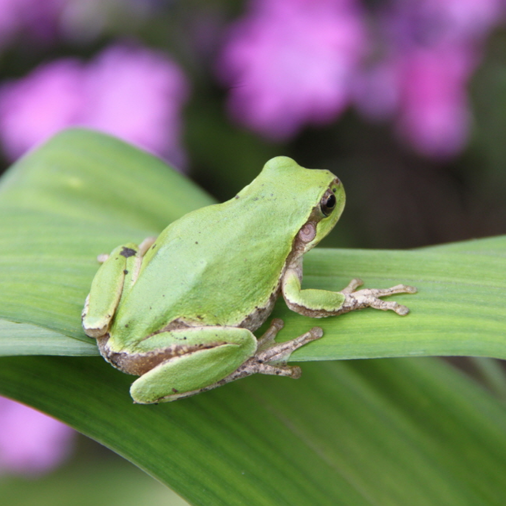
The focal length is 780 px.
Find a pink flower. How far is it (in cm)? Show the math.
Location: (433, 103)
Edges: (431, 52), (436, 157)
Size in the image = √((436 - 431)² + (157 - 52)²) = 105 px
Actual size ≈ 2.5 cm
Depth = focal length · actual size / size in the image = 780 · 2.5 / 105 = 18.6 cm
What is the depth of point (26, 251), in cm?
10.7
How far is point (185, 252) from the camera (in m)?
0.103
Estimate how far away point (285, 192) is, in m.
0.112
